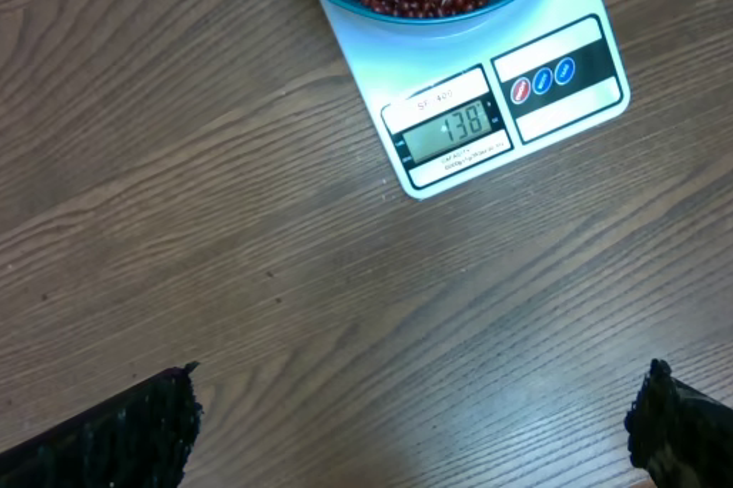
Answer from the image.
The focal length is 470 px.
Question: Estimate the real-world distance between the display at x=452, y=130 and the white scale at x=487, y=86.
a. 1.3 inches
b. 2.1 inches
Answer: a

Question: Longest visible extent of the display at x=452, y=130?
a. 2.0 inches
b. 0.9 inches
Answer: a

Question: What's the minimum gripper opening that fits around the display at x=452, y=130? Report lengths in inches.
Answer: 0.8 inches

